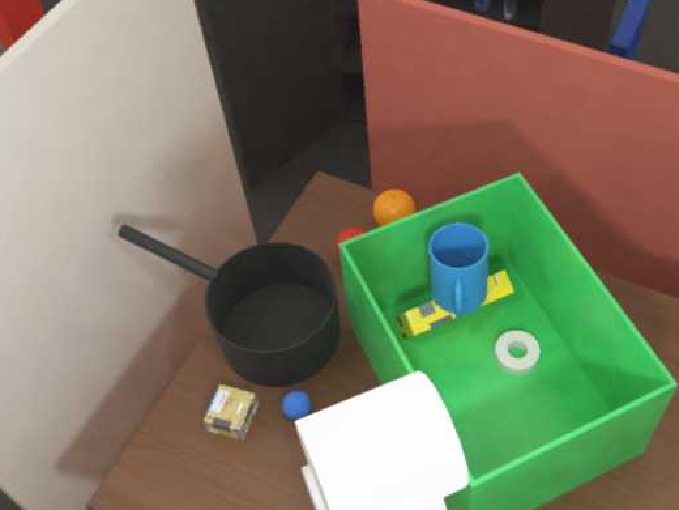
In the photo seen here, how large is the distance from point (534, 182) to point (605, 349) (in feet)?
1.77

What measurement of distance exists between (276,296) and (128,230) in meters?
0.26

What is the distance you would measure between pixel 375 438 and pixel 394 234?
1.930ft

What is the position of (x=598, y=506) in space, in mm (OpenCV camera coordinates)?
(369, 359, 1214)

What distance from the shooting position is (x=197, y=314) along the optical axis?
184.3cm

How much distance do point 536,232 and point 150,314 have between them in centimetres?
76.1

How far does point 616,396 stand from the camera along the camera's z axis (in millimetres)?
1251

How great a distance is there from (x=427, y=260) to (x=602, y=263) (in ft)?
1.91

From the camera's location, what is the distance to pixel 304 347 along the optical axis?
1.29 meters

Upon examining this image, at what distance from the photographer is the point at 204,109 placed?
1.58 m

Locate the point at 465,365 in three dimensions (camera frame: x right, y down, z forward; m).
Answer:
(0.199, 0.175, 1.358)

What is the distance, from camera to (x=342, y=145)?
8.929ft

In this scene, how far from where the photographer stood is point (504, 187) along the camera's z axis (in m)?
1.30

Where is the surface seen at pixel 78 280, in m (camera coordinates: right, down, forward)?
(-0.413, 0.040, 1.430)

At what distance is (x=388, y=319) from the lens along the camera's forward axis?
1419 mm

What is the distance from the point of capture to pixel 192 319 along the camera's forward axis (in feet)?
6.00

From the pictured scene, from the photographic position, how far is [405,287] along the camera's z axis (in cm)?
140.0
